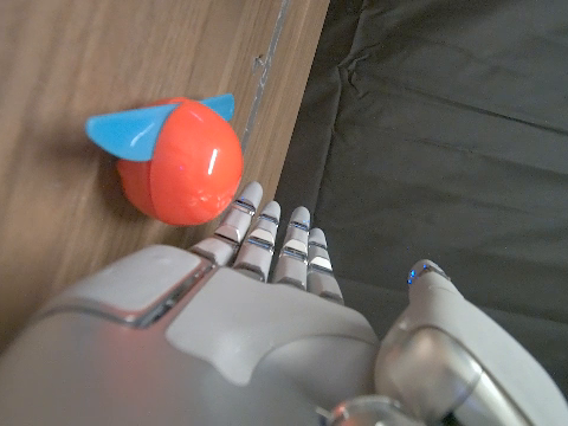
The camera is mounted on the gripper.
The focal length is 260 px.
**Where in the image can you see the ball?**
[180, 160]

**How distant is the spot at pixel [405, 211] from the spot at pixel [346, 91]?**
Around 0.263 meters

